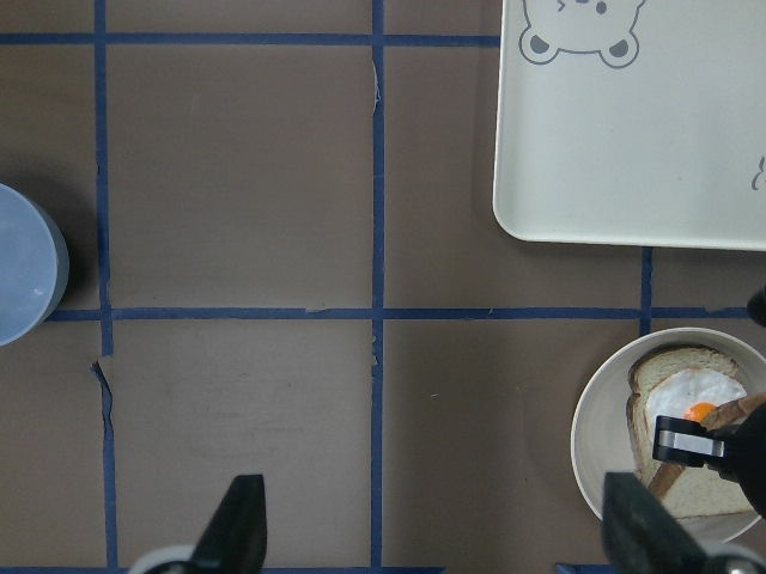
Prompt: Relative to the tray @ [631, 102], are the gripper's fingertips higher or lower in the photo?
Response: In the photo, the gripper's fingertips appear lower than the tray @ [631, 102].

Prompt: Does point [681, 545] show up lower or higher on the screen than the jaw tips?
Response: In the camera image, point [681, 545] appears lower than the jaw tips.

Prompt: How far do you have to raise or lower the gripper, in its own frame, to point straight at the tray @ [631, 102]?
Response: The gripper should go 183 mm up.

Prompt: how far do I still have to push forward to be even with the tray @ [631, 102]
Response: Something like 348 mm.

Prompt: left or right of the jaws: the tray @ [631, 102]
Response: It's right for the tray @ [631, 102].

